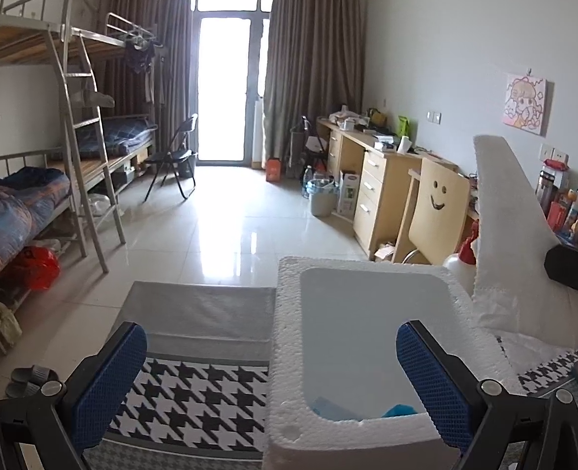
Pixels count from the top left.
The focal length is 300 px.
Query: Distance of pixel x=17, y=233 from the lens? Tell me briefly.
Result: About 2.7 ft from the camera.
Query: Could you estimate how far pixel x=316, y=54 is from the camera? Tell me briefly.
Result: Roughly 10.4 ft from the viewpoint.
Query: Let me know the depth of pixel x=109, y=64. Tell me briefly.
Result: About 9.2 ft.
